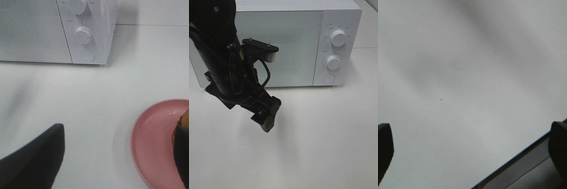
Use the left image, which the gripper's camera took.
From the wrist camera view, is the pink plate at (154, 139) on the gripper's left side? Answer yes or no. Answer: No.
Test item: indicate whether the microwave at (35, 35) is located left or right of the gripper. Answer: Left.
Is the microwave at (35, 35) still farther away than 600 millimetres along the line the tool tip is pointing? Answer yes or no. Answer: No.
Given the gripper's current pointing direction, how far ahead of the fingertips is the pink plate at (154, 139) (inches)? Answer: Roughly 8.2 inches.
